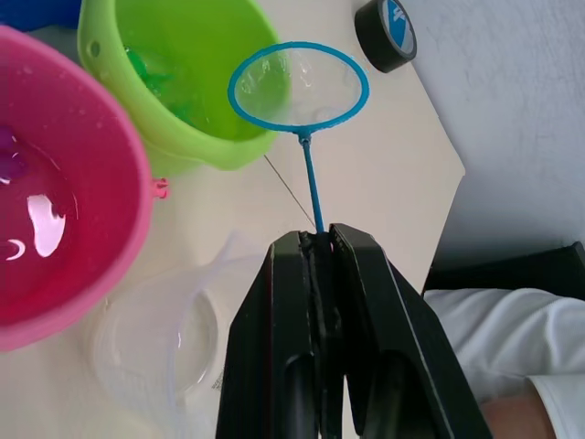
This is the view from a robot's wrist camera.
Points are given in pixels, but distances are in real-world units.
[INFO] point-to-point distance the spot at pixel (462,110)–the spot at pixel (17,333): 27.2 inches.
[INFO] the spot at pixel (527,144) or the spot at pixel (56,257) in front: The spot at pixel (56,257).
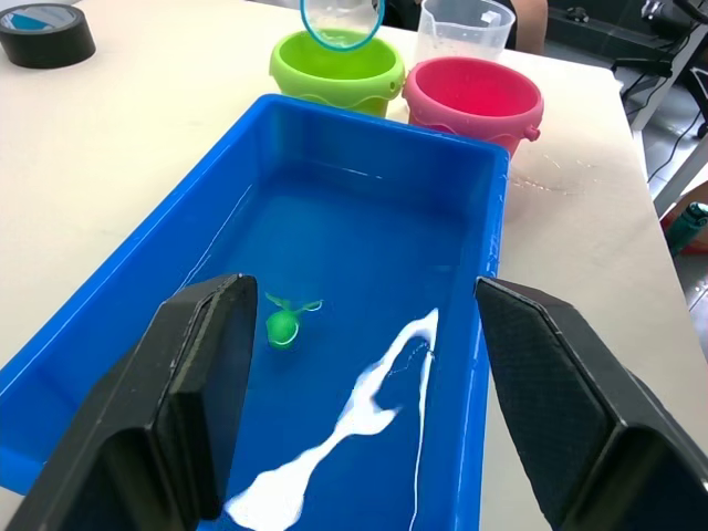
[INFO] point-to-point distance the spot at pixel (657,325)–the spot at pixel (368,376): 8.6 inches.
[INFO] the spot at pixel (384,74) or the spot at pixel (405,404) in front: The spot at pixel (405,404).
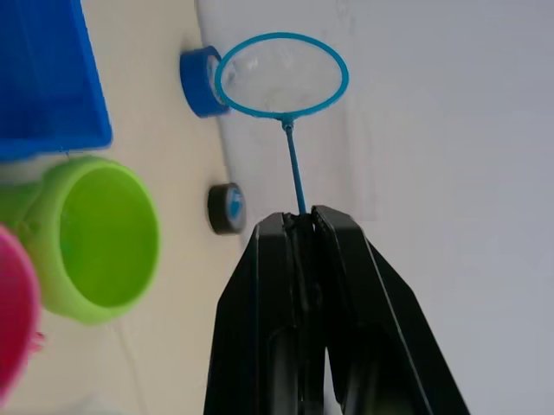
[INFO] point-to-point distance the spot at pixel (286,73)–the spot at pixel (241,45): 1.3 inches.
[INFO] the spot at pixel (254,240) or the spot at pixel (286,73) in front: The spot at pixel (254,240).
